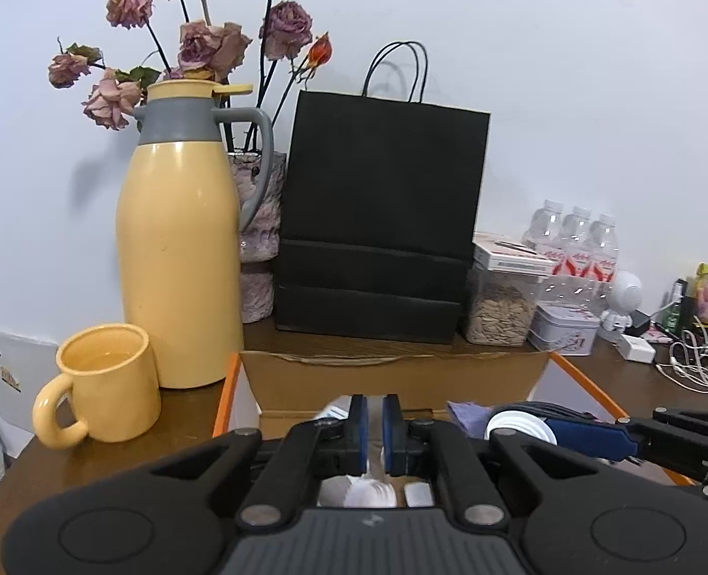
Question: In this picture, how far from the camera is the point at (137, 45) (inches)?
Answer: About 19.0 inches

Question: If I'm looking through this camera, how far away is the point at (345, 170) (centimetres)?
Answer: About 46.7 centimetres

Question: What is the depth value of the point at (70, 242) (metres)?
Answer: About 0.590 metres

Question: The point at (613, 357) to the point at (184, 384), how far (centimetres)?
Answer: About 63.8 centimetres

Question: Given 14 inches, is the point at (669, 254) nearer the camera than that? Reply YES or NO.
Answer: NO

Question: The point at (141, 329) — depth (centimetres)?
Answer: About 32.3 centimetres

